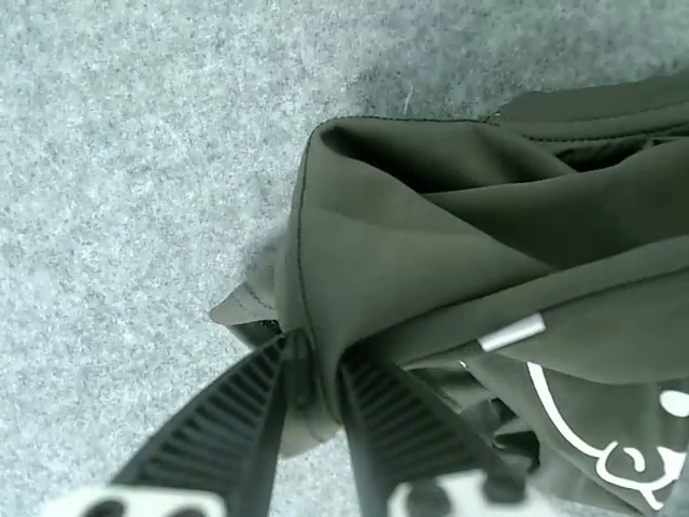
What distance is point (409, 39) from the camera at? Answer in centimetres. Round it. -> 19
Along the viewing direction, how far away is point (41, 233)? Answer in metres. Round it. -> 0.23
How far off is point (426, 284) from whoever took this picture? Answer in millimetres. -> 125
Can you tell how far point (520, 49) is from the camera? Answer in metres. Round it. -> 0.18
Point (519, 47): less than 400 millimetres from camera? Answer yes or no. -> Yes.
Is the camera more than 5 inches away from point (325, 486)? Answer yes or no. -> Yes.
